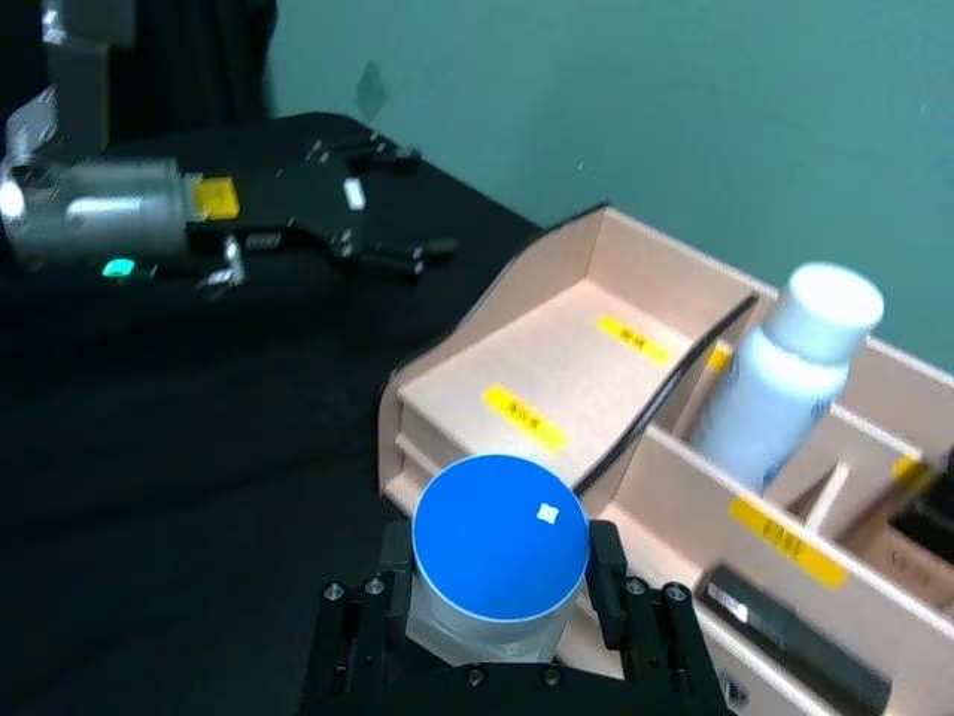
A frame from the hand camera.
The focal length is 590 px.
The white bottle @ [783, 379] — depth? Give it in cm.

23.4 cm

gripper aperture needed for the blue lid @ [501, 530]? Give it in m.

0.045 m

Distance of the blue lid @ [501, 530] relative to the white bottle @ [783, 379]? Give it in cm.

14.6 cm

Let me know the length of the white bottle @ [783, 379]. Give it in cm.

10.0 cm

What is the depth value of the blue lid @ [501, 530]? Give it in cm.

15.3 cm

